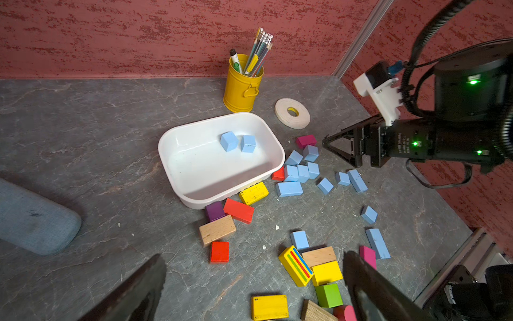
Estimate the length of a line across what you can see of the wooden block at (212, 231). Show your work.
Real size ≈ 5.9 cm
Edge pixels: (201, 237), (233, 223)
Size in the image = sqrt((233 - 201)^2 + (237 - 223)^2) = 35 px
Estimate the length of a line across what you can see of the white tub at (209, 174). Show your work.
Real size ≈ 16.7 cm
Edge pixels: (206, 119), (238, 192)
Size in the image = sqrt((238 - 206)^2 + (192 - 119)^2) = 80 px
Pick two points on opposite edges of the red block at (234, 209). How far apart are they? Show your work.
Real size ≈ 6.0 cm
Edge pixels: (224, 206), (252, 216)
Size in the image = sqrt((252 - 224)^2 + (216 - 206)^2) = 30 px
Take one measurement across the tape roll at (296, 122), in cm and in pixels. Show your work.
Real size ≈ 12.2 cm
Edge pixels: (276, 102), (307, 124)
Size in the image = sqrt((307 - 276)^2 + (124 - 102)^2) = 38 px
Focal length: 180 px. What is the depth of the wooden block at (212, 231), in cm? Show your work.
Depth = focal length * real size / size in the image = 180 * 5.9 / 35 = 30.3 cm
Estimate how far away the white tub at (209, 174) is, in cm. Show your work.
Depth = focal length * real size / size in the image = 180 * 16.7 / 80 = 37.6 cm
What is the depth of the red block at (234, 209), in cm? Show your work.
Depth = focal length * real size / size in the image = 180 * 6.0 / 30 = 36.0 cm
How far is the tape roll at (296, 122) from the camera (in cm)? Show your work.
Depth = focal length * real size / size in the image = 180 * 12.2 / 38 = 57.8 cm
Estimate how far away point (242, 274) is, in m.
0.318
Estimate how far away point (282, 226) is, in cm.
38.6
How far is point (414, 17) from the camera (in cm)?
60.2
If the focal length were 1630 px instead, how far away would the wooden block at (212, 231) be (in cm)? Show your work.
Depth = focal length * real size / size in the image = 1630 * 5.9 / 35 = 274.8 cm
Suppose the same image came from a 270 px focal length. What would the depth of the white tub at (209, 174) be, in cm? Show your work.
Depth = focal length * real size / size in the image = 270 * 16.7 / 80 = 56.4 cm
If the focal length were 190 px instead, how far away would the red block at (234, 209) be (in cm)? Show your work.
Depth = focal length * real size / size in the image = 190 * 6.0 / 30 = 38.0 cm
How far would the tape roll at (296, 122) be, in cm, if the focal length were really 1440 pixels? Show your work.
Depth = focal length * real size / size in the image = 1440 * 12.2 / 38 = 462.3 cm
